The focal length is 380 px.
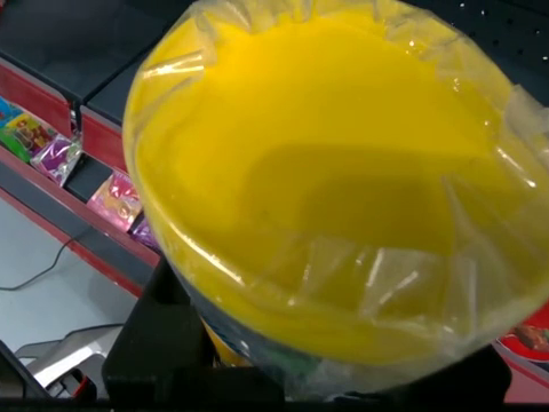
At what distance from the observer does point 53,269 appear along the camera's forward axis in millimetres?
1177

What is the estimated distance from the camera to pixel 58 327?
1.11m

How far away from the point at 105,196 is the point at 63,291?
1.908ft

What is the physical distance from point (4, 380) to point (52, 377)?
64.3 centimetres

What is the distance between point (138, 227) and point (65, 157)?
233 millimetres

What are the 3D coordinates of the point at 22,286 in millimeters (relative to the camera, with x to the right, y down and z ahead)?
(-800, 257, 1159)

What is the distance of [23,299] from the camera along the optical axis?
1.14 m

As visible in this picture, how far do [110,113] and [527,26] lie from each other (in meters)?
0.41

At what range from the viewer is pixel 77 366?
915mm

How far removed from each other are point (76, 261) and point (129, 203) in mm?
590

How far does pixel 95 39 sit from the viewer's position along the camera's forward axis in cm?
39.6

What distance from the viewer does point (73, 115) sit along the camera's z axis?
1.161ft

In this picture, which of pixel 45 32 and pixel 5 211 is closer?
pixel 45 32

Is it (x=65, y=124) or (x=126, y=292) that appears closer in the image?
(x=65, y=124)

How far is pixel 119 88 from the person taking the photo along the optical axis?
36.1 centimetres

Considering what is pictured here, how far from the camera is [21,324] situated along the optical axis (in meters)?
1.11

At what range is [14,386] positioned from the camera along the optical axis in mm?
364

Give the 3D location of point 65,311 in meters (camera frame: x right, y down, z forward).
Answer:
(-0.641, 0.326, 1.129)

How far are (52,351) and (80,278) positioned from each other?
29.0 centimetres

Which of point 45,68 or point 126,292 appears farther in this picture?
point 126,292

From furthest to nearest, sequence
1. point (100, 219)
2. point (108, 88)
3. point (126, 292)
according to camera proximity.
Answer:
point (126, 292) > point (100, 219) > point (108, 88)

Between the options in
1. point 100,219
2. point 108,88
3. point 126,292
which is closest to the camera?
point 108,88

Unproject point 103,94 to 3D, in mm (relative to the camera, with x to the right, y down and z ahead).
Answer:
(-165, -107, 357)
